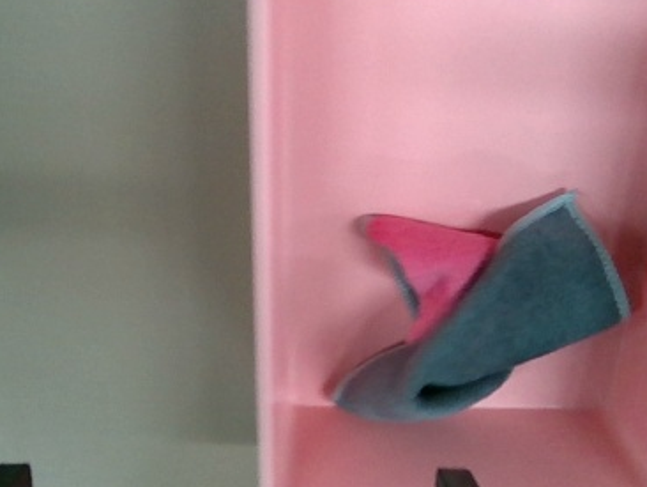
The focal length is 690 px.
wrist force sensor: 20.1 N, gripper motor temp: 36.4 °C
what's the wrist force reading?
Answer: The wrist force sensor reads 20.1 N.
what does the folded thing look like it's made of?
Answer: It looks like soft fabric, maybe microfiber or felt.
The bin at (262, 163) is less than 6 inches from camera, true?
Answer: nope
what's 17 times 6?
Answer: 17 times 6 is 102.
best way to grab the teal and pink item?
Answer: Pinch a raised fold.
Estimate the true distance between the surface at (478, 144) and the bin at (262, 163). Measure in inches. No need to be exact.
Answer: My estimate is 6 inches.
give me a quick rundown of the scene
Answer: A pink, straight-walled container fills the right side of the view, with a folded teal and pink piece of cloth lying inside it. The left side is a plain grey-green area with nothing on it. Small dark tips, likely the gripper's, show at the bottom edge.
